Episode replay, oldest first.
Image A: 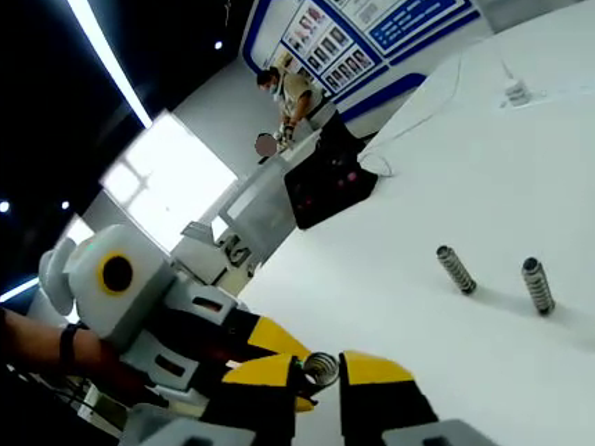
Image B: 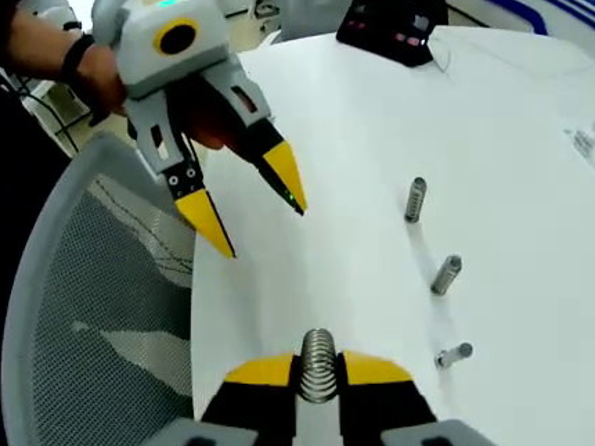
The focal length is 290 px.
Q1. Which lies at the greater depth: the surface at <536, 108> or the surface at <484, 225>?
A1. the surface at <536, 108>

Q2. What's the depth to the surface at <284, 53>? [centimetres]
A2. roughly 58 cm

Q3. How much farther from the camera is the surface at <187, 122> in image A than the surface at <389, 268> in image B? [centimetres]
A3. 398 cm

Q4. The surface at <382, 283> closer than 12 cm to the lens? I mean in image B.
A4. no

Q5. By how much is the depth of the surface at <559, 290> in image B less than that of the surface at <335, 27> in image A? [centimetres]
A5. 232 cm

